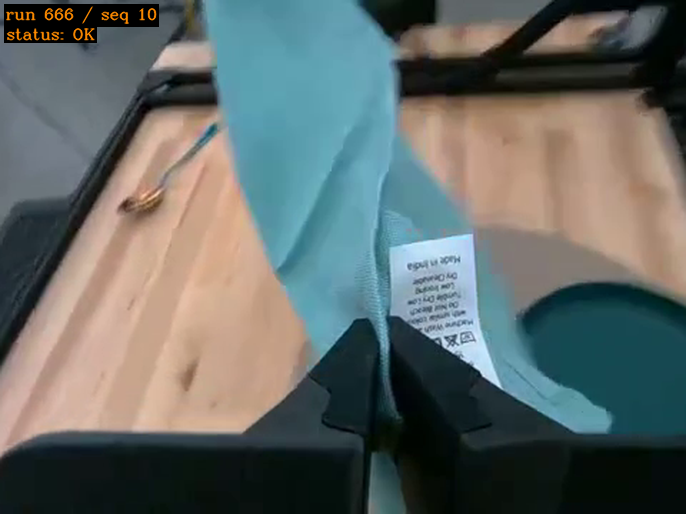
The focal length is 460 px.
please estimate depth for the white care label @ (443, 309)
about 4.7in
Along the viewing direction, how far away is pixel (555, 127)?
about 23.4in
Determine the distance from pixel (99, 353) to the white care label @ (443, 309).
about 18.9in
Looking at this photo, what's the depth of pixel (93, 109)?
about 89.0in
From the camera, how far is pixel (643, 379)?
about 15.5in
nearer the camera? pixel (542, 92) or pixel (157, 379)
pixel (157, 379)
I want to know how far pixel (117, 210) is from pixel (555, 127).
about 22.6in
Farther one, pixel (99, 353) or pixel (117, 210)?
pixel (117, 210)
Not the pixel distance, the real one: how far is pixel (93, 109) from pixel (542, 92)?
about 89.6in
